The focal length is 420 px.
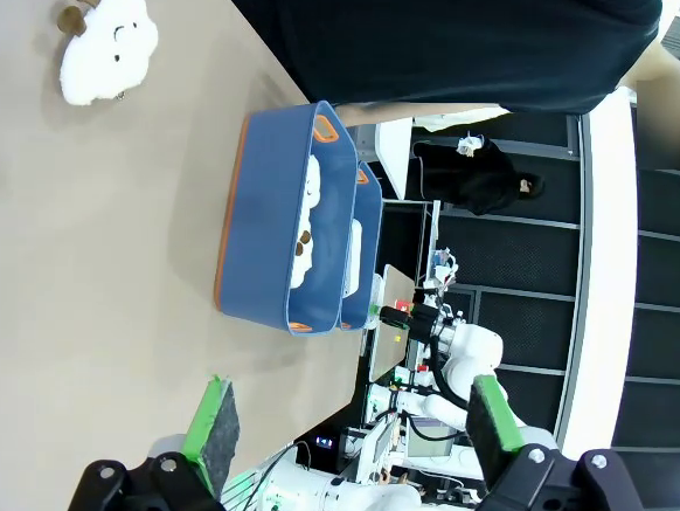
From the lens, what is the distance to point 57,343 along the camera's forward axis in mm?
264

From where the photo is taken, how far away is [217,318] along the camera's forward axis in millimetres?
482

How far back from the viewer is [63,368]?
269mm

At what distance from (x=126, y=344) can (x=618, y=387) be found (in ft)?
14.955

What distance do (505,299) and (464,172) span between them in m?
1.803

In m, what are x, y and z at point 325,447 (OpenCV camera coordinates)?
(-0.098, 1.315, 2.710)

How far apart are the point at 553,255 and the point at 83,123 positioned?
435.8 cm

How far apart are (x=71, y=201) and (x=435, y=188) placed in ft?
9.710

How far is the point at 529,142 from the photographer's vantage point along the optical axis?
157.80 inches

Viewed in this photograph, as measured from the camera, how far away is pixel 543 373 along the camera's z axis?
12.855 feet

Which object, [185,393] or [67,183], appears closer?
[67,183]

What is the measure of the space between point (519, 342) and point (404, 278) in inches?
90.91

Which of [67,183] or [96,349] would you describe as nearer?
[67,183]

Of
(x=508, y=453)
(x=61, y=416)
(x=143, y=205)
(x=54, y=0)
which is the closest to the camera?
(x=508, y=453)

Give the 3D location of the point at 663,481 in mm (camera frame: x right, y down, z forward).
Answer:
(3630, 2468, 3222)

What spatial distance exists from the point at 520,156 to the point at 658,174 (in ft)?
5.023

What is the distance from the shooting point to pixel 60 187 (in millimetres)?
256

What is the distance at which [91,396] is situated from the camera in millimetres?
297

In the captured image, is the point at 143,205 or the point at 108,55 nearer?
the point at 108,55

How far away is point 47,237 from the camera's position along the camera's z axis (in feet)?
0.818

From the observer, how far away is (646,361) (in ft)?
11.272

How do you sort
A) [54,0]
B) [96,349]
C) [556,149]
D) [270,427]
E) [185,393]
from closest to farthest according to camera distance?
[54,0] → [96,349] → [185,393] → [270,427] → [556,149]

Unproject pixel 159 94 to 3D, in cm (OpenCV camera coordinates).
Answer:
(-16.3, -14.8, 34.3)
